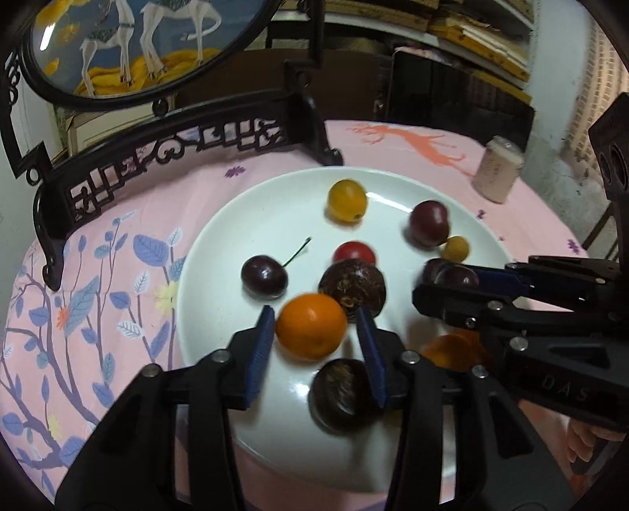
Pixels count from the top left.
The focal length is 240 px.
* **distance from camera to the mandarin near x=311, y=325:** 4 in
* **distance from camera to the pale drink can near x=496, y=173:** 10 in
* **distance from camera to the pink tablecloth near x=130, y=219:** 8 in
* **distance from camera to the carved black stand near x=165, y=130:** 8 in
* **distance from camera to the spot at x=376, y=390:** 3 in
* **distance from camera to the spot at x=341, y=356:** 5 in
